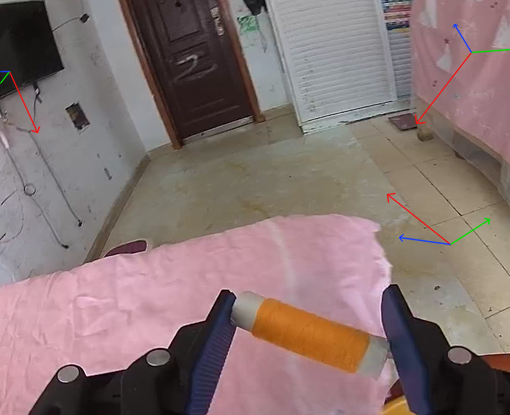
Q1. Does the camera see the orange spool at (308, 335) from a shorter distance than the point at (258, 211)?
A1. yes

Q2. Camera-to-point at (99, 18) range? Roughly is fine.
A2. 7 ft

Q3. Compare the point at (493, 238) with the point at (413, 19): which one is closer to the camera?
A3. the point at (493, 238)

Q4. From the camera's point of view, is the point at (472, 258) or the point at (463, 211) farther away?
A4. the point at (463, 211)

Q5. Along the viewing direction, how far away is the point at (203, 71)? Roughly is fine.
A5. 9 ft

